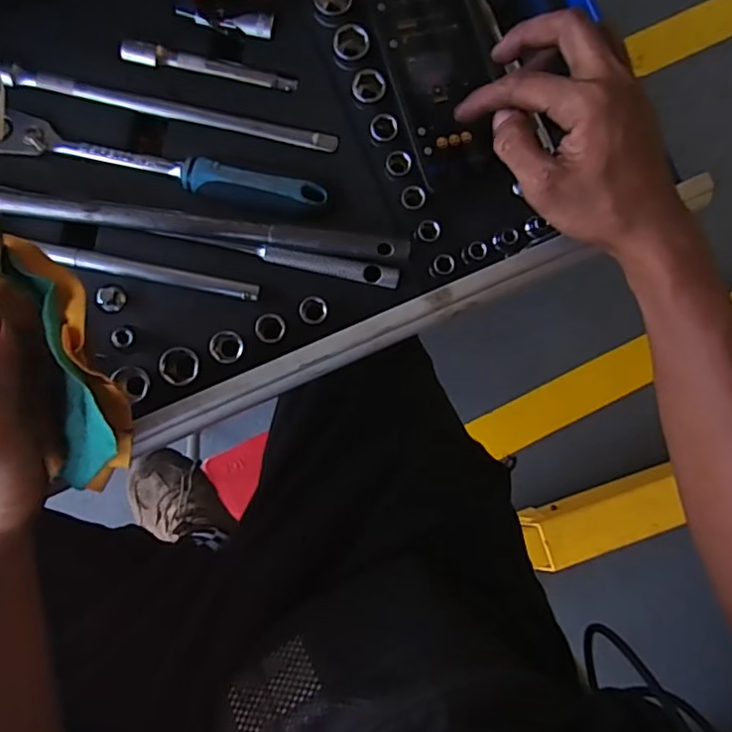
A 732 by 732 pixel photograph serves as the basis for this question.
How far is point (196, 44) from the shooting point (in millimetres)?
407

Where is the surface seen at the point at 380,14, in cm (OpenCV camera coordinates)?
(1.0, -25.2, 40.4)

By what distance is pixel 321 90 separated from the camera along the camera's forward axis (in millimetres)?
412

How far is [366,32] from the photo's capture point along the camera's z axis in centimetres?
40.5

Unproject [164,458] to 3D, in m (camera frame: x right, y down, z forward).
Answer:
(-0.280, 0.128, 0.796)

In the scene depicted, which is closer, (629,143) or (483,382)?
(629,143)

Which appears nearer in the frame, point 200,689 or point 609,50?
point 609,50

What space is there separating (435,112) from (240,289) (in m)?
0.19

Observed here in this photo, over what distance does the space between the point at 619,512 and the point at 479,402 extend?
1.131ft

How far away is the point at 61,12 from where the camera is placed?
406 mm

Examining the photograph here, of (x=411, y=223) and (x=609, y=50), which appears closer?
(x=609, y=50)

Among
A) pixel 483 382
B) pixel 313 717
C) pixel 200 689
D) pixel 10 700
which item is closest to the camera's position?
pixel 10 700

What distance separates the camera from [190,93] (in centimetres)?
40.9

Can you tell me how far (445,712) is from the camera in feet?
1.07

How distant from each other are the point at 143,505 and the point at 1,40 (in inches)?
22.26

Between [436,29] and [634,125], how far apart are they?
0.543ft

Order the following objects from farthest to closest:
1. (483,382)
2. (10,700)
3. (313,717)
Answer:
(483,382) → (313,717) → (10,700)

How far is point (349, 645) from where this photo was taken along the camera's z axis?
38.0 centimetres

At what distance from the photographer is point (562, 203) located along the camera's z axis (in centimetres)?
34.8

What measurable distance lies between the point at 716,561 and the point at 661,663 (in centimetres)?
90.8

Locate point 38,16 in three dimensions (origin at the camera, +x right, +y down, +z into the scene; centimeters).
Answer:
(-23.7, -25.3, 40.3)

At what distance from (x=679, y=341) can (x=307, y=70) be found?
0.31 meters

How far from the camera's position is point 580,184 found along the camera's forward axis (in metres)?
0.34
